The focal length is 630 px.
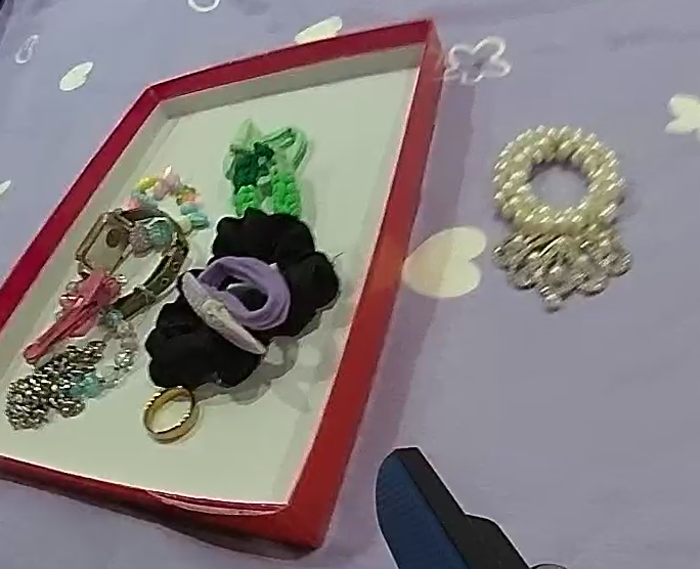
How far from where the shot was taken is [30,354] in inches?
10.49

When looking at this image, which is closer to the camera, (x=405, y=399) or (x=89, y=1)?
(x=405, y=399)

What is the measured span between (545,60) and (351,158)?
12.1 cm

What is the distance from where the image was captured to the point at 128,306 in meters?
0.29

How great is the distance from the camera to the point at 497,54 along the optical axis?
336mm

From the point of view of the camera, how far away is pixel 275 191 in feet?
0.96

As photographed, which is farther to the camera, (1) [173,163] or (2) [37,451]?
(1) [173,163]

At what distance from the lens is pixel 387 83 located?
0.36 meters

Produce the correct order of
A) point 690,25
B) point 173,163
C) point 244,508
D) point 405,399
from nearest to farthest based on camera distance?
1. point 244,508
2. point 405,399
3. point 690,25
4. point 173,163

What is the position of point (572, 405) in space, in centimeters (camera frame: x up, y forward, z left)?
(-3.6, 18.6, -7.1)

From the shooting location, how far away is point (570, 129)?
0.848ft

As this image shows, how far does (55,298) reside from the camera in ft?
1.05

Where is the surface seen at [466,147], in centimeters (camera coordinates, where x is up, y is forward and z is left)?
(6.3, 29.3, -5.7)

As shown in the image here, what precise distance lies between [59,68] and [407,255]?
45.9 centimetres

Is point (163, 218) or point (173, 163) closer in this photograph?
point (163, 218)

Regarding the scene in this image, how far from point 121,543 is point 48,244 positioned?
21.3 cm

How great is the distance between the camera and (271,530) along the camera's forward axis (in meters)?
0.17

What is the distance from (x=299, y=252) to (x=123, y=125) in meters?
0.21

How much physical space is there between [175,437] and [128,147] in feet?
0.78

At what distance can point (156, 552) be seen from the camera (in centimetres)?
17.3

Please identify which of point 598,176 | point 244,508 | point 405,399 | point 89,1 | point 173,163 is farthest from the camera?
point 89,1

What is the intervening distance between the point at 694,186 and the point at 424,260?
11.9 centimetres

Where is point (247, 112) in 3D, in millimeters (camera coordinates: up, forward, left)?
(111, 391, 63)
